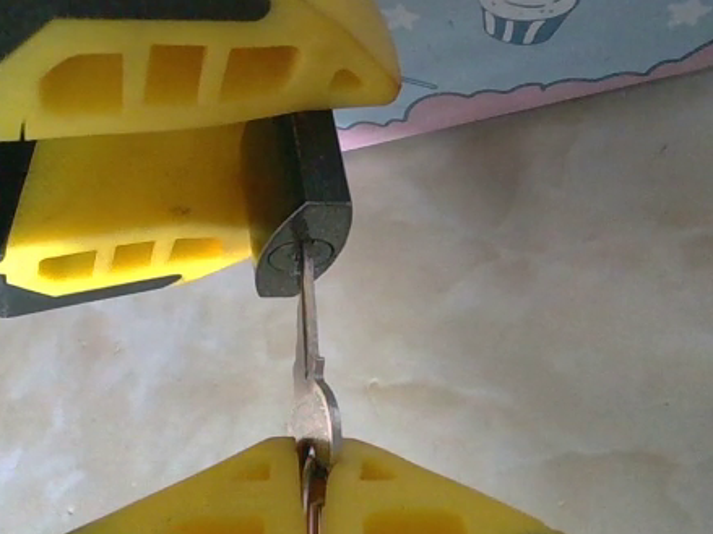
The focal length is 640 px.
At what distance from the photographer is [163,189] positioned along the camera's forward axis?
0.107 metres

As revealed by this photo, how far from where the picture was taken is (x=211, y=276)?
6.92 inches

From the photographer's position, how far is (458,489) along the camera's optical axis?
7.8 cm

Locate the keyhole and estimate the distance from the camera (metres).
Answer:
(298, 252), 0.098 metres

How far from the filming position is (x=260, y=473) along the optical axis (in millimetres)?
82

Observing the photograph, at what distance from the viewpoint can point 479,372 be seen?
0.127 meters

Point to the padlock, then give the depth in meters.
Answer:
(301,215), 0.092 meters

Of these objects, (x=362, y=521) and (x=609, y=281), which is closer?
(x=362, y=521)

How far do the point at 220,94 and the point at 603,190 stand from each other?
0.082 m

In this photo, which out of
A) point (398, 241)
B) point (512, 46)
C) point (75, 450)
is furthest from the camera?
point (75, 450)

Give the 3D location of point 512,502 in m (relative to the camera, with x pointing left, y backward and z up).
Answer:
(-0.026, -0.114, -0.040)

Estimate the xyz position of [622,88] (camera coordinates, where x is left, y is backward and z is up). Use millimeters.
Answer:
(-56, -138, 38)

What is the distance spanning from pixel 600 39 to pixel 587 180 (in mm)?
28

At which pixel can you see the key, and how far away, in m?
(311, 366), 0.092 m

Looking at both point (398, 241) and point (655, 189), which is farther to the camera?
point (398, 241)

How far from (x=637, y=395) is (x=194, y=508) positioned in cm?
7.6

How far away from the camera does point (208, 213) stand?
10.9 cm

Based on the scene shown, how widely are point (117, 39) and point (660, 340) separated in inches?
3.85

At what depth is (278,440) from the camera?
90mm

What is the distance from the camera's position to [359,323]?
5.71 inches
